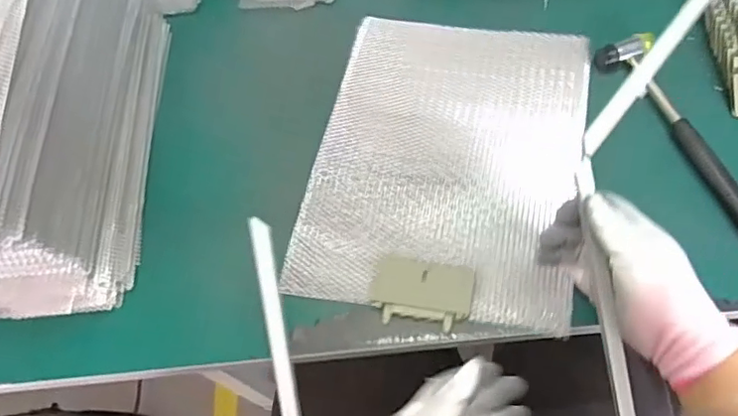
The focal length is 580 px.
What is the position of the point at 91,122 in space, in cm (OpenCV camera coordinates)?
(-24.1, -7.5, 54.6)

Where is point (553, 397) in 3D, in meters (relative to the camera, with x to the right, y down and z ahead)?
(0.179, 0.184, 0.543)

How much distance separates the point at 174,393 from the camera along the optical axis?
1.179 m

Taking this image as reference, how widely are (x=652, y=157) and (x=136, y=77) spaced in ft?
1.701

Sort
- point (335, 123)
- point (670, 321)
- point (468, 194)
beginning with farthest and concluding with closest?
point (335, 123), point (468, 194), point (670, 321)

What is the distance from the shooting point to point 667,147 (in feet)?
1.654

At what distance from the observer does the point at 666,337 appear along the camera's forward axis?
0.364 meters

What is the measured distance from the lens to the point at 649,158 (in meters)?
0.501

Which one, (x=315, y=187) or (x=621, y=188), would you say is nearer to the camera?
(x=621, y=188)

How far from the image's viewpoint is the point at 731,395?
0.343 meters

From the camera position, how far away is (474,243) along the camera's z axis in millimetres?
509

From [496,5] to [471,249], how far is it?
31.6 cm

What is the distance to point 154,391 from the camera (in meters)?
1.174

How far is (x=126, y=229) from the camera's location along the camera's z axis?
554 mm

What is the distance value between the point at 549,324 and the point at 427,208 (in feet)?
0.495

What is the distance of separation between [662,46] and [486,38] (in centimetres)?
21.6

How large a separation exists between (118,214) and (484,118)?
1.156 ft

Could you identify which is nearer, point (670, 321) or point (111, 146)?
point (670, 321)

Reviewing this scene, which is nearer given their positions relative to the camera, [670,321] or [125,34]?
[670,321]

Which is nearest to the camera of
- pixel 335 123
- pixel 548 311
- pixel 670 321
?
pixel 670 321

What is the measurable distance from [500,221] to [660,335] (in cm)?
18.2

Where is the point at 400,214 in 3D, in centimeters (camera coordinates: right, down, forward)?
(3.1, 0.6, 53.5)

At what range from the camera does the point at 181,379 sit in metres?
1.183
